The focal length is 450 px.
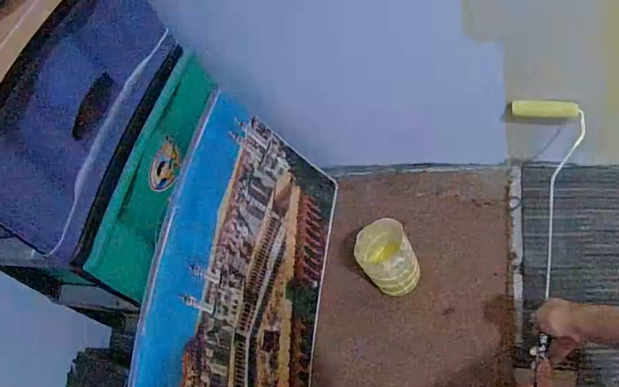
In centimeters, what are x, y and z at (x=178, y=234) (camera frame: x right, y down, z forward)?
(-20.2, 5.4, 65.0)

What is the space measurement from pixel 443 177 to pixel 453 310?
0.29 metres

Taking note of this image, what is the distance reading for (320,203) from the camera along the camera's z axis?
3.092 feet

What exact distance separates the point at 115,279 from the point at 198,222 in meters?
0.17

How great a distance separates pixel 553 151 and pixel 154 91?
28.71 inches

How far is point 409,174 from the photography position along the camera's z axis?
0.93 m

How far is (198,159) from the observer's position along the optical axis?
2.331 feet

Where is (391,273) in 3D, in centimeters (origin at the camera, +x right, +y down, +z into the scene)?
(13.4, 13.1, 71.7)

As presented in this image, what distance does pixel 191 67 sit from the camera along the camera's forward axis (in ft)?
2.37

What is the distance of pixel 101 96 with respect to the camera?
1.900 feet

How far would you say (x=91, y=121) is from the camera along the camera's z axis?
56.3 centimetres

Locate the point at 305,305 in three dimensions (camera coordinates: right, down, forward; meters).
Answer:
(-0.012, 0.205, 0.816)

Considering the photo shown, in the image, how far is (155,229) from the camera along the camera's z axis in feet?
2.07

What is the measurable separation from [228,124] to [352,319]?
420 millimetres

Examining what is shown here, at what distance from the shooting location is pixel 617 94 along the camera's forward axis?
2.194 feet

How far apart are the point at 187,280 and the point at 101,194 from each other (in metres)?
0.18

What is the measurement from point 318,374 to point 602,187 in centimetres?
66.5

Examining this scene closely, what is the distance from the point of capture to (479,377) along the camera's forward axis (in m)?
0.66
